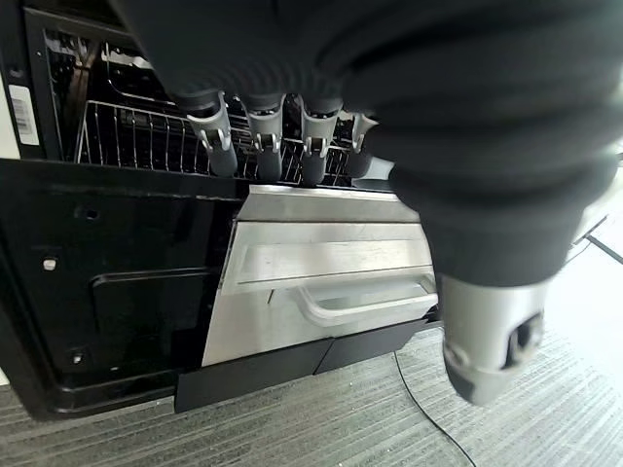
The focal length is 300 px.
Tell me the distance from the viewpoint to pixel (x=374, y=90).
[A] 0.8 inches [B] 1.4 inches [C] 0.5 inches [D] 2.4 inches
D
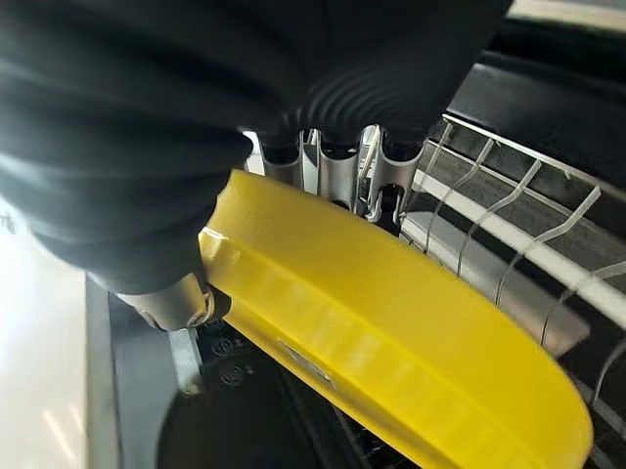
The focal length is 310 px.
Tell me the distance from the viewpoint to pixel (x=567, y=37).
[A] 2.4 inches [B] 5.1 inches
B
